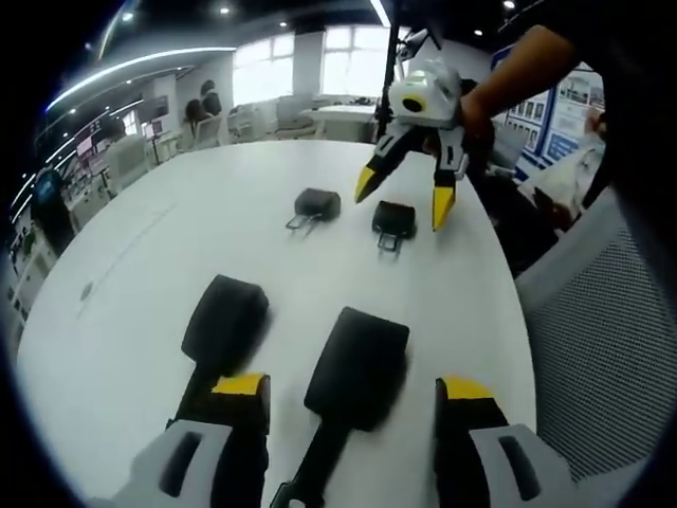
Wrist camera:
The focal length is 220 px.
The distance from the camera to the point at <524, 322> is 7 in.
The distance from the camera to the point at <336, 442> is 4 in.
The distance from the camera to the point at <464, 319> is 7 in.
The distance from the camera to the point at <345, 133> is 93 in.
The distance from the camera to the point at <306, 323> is 7 in.
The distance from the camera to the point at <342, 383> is 5 in.
